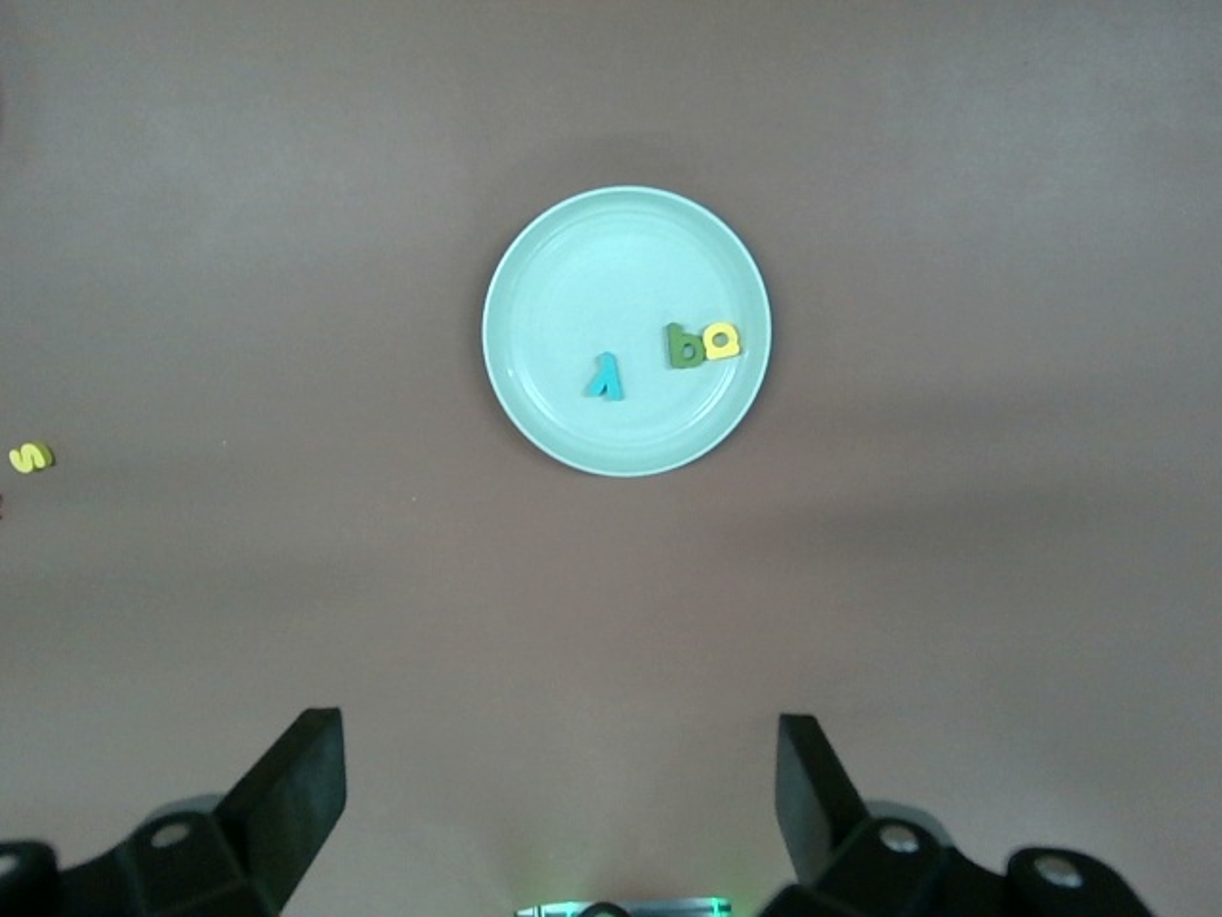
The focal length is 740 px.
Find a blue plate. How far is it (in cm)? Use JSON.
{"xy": [617, 266], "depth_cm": 51.4}
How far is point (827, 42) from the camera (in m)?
0.48
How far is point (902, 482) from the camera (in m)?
0.56
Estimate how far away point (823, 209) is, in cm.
50.8
